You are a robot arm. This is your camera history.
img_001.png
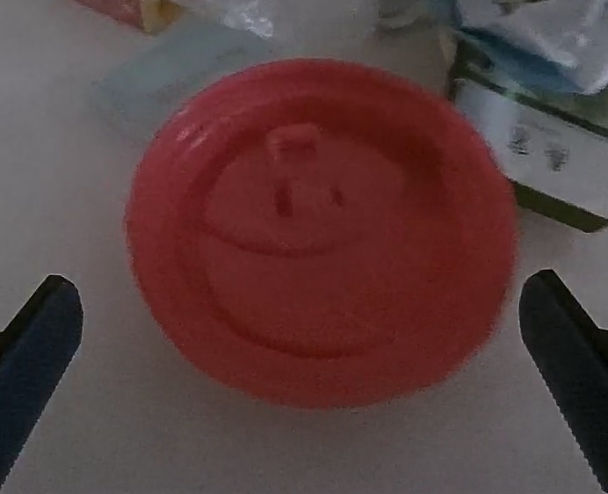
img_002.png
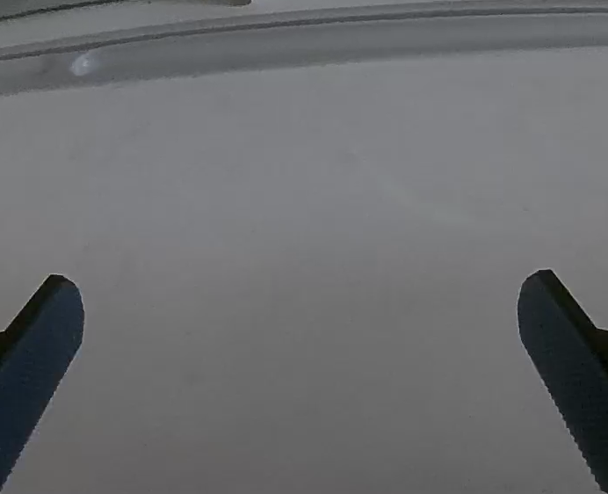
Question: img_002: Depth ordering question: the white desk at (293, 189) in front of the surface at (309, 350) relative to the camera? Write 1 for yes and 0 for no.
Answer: 0

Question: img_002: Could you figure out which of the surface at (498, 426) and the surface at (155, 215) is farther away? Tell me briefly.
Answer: The surface at (155, 215) is further.

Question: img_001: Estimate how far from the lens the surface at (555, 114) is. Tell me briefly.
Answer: Roughly 170mm from the viewpoint.

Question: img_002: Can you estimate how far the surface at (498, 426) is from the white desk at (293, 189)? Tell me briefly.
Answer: Estimated: 126mm.

